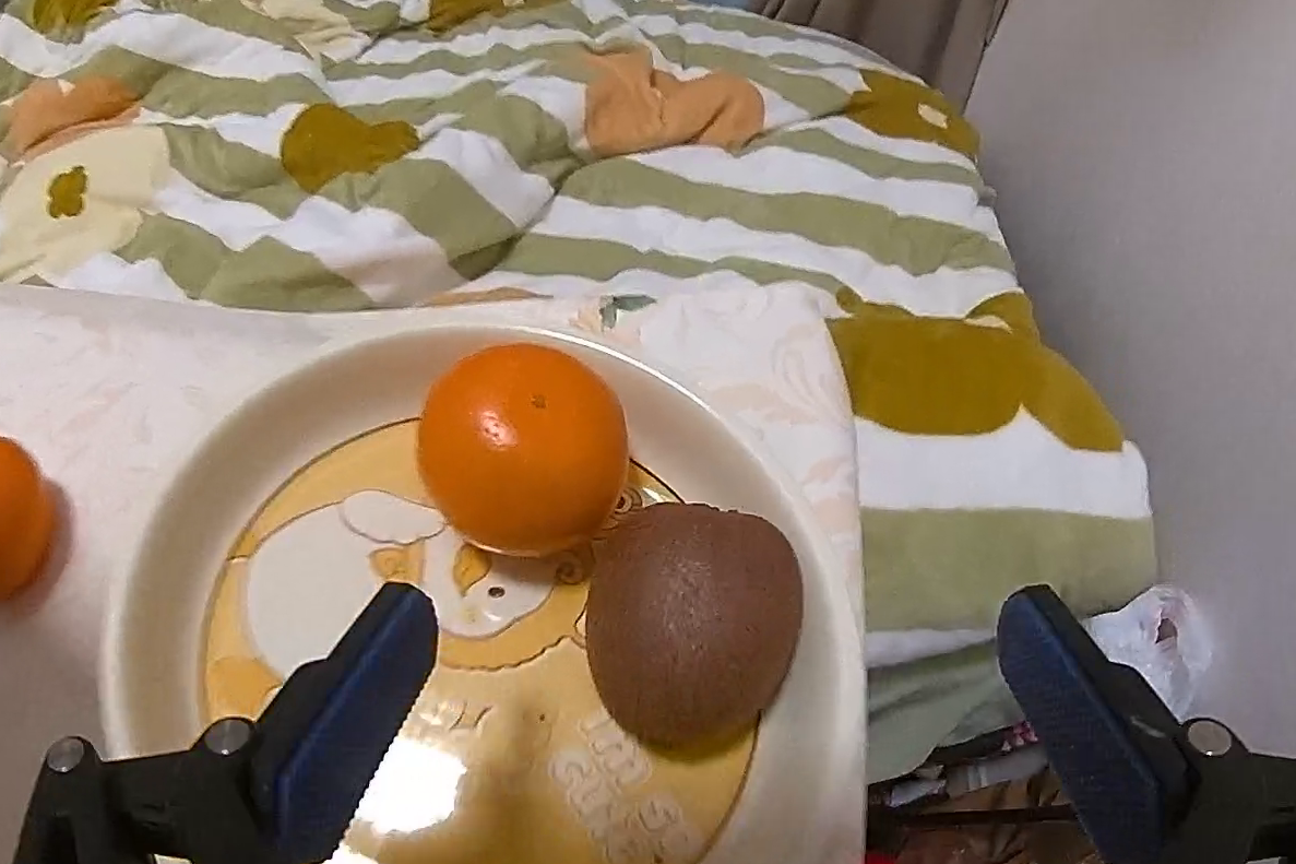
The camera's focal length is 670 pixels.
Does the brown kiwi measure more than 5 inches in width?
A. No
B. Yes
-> A. No
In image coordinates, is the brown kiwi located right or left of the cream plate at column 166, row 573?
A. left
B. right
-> B. right
